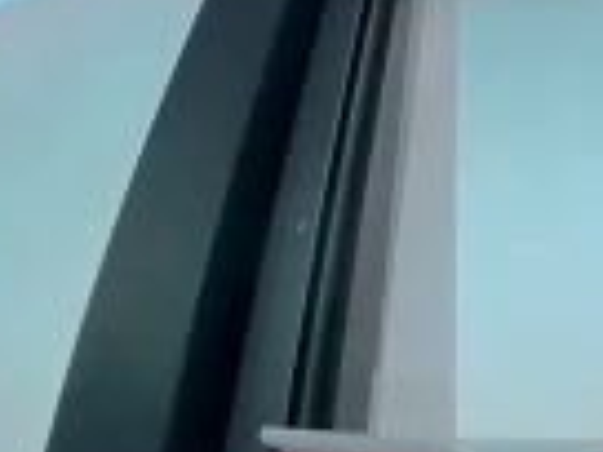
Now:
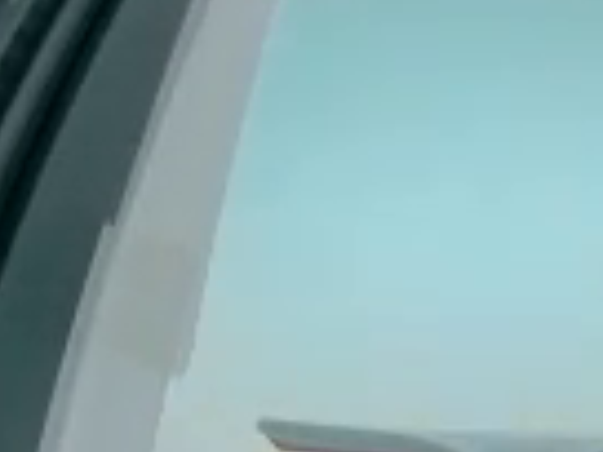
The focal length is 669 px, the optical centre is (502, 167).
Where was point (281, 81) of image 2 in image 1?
[477, 248]
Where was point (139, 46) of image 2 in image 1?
[374, 235]
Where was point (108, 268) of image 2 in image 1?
[381, 399]
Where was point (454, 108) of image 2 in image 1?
out of view
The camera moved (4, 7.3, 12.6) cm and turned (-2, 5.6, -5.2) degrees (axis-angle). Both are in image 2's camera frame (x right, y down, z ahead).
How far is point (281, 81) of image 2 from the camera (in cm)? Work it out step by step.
In image 1: (477, 248)
Lens distortion: too large to triangulate
Depth by eye ~ 30.0 cm
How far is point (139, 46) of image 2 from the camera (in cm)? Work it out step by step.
In image 1: (374, 235)
Lens distortion: too large to triangulate
Depth by eye ~ 27.7 cm
